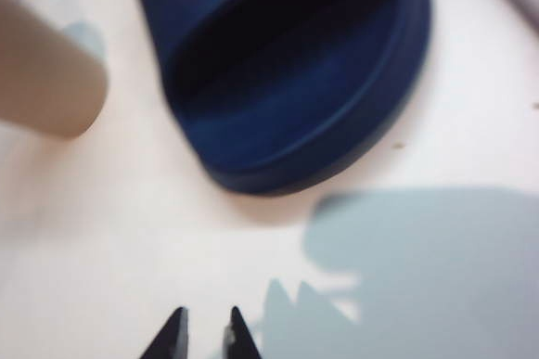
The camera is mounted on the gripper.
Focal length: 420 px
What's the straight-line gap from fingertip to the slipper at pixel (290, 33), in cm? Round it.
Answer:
The slipper at pixel (290, 33) is 11 cm away.
